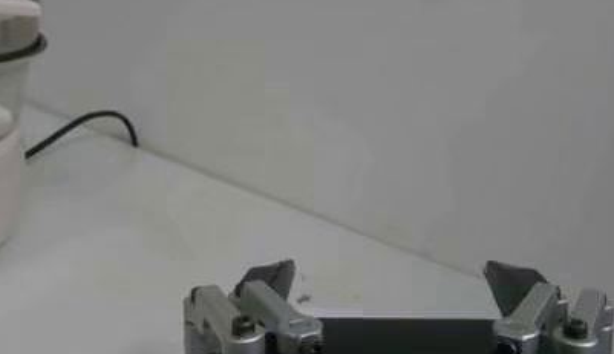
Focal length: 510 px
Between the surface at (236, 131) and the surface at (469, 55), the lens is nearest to the surface at (469, 55).
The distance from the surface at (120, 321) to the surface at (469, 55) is 37 centimetres.
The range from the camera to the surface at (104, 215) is 48 centimetres.
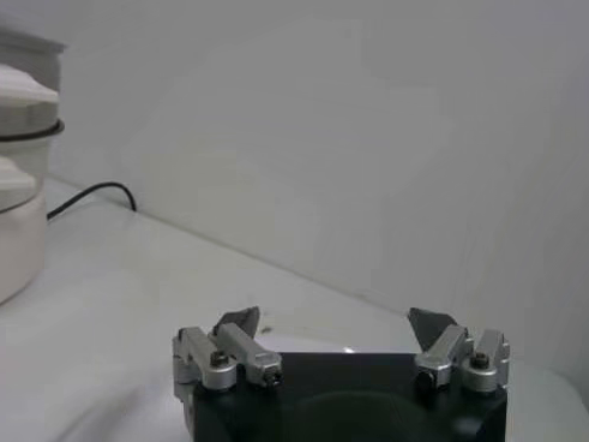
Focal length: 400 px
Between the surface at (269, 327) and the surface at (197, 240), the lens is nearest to the surface at (269, 327).
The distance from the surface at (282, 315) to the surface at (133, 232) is 26 centimetres.
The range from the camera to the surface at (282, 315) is 44 centimetres.
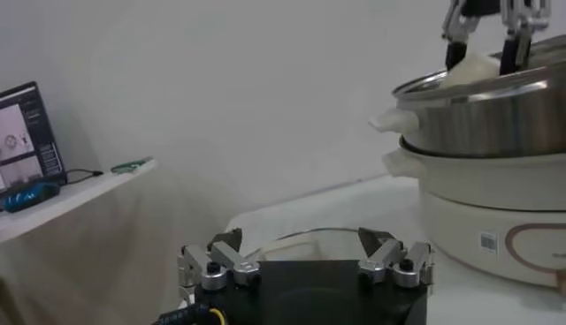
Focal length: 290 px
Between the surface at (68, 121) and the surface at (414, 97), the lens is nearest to the surface at (414, 97).
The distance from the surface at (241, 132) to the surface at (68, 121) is 48 centimetres.
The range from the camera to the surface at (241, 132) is 74 centimetres.
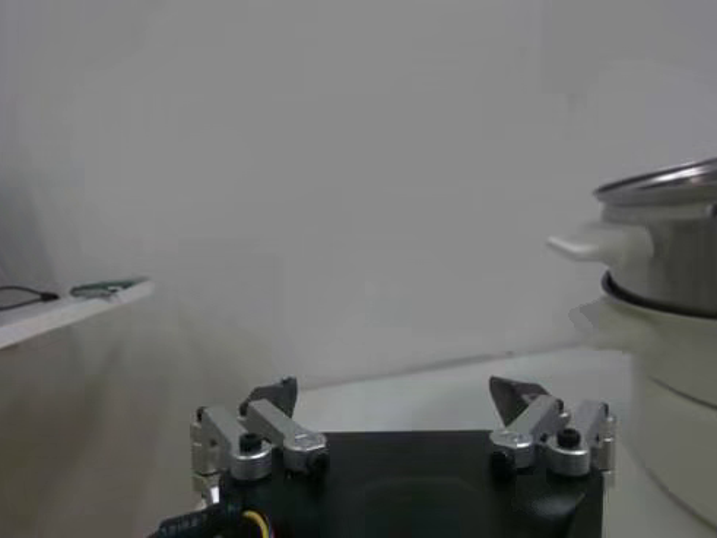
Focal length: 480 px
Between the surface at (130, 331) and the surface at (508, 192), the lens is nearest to the surface at (508, 192).
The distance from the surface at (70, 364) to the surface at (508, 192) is 74 centimetres.
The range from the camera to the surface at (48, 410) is 81 centimetres.
